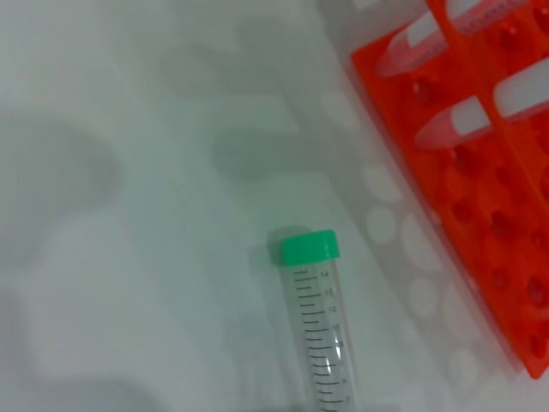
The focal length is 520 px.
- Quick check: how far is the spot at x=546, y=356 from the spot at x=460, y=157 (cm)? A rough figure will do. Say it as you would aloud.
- ten centimetres
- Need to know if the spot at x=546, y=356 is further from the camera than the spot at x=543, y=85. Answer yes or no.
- yes
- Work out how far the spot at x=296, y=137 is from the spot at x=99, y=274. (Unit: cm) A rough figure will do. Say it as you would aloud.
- nine centimetres
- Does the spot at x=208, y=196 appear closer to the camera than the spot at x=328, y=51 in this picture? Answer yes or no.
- yes
